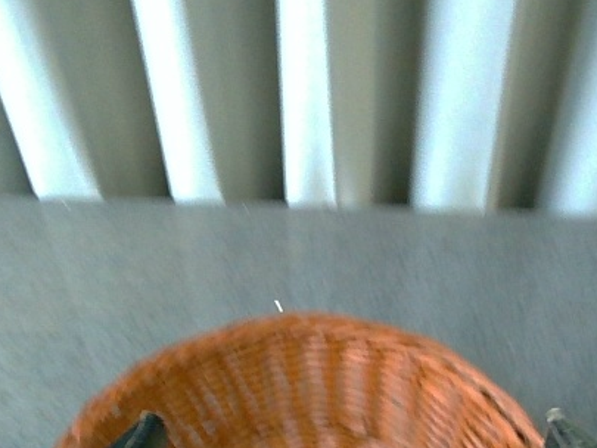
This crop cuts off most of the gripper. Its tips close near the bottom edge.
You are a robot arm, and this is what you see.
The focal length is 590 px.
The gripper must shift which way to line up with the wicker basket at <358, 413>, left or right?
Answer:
Looks like right.
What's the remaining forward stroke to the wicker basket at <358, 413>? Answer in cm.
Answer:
18.5cm along the approach axis.
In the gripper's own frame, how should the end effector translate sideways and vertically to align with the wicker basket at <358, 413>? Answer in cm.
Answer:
You'd move 2.7cm to the right and 14.9cm down.
